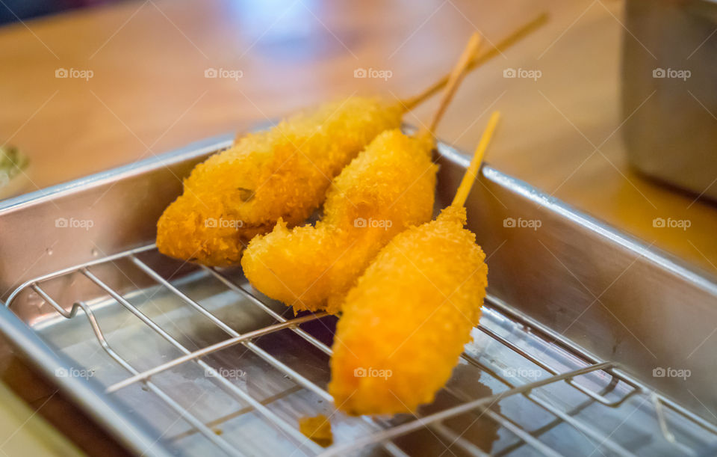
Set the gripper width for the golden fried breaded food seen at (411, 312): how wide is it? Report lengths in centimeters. 3.6 cm.
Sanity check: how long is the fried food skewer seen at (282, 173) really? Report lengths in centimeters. 16.3 cm.
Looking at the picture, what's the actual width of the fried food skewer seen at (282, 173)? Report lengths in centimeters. 3.6 cm.
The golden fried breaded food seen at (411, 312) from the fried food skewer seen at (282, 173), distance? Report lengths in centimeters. 9.5 cm.
